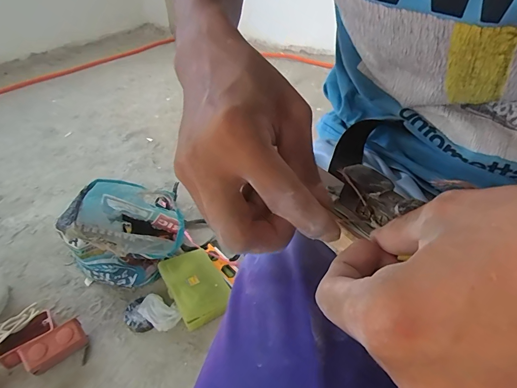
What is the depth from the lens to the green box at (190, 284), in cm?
75.4
